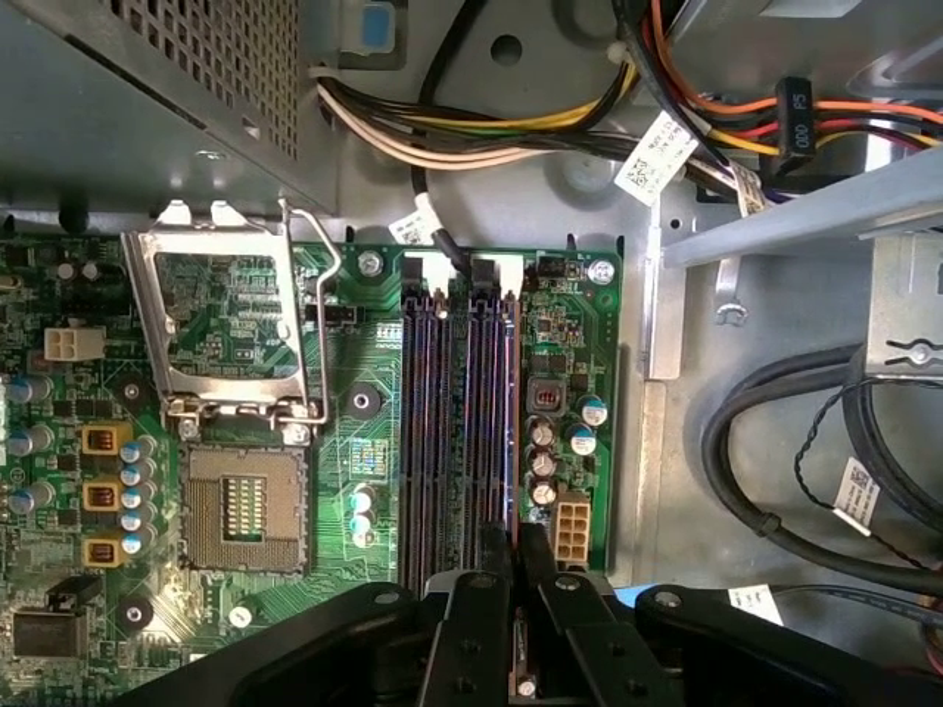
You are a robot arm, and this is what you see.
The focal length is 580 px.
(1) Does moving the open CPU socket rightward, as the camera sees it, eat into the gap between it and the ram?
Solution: yes
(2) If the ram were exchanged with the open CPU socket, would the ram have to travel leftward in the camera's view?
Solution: yes
